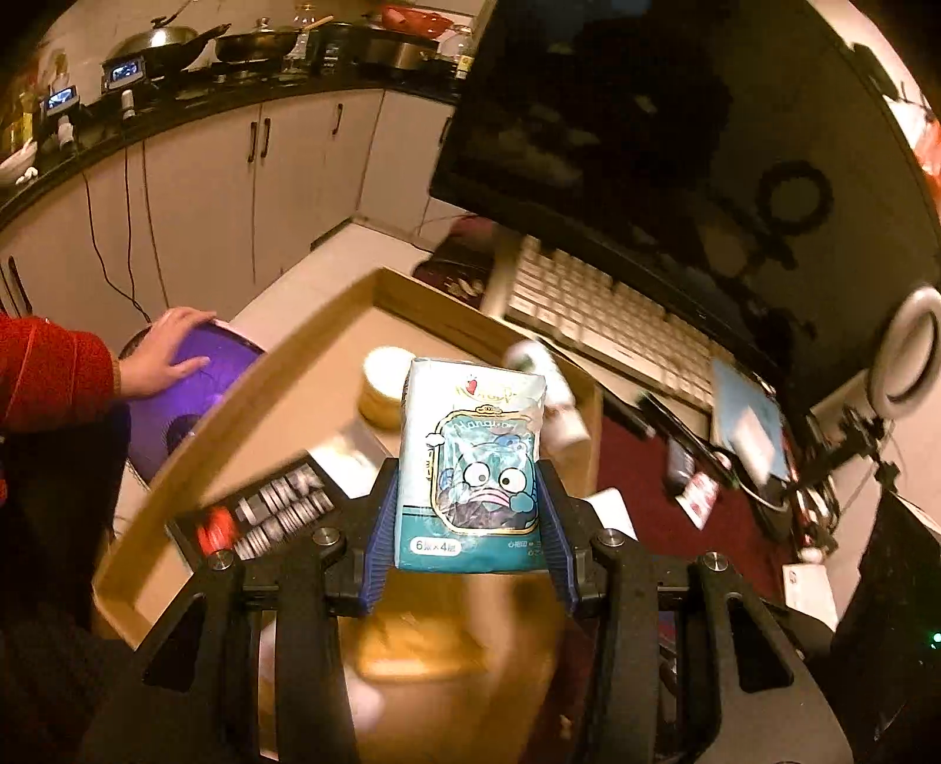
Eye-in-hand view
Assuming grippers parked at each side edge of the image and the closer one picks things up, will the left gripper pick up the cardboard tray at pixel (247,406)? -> yes
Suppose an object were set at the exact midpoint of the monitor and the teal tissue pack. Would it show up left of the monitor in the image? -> yes
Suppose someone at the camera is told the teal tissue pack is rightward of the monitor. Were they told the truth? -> no
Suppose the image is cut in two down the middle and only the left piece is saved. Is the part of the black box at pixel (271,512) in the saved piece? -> yes
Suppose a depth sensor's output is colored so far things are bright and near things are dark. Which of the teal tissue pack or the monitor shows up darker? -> the teal tissue pack
